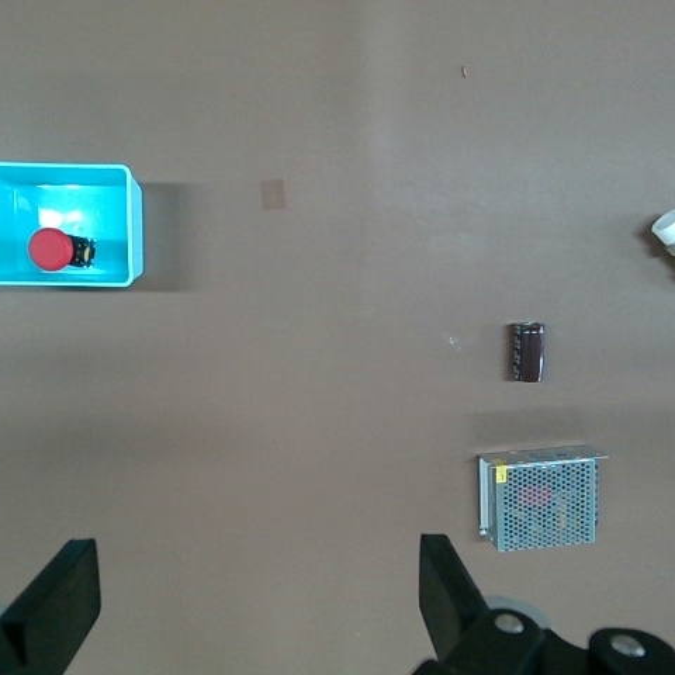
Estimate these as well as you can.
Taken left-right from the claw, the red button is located 21.0 cm to the left.
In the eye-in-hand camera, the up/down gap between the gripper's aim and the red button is 12.1 cm up.
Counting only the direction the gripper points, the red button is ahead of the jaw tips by 32.9 cm.
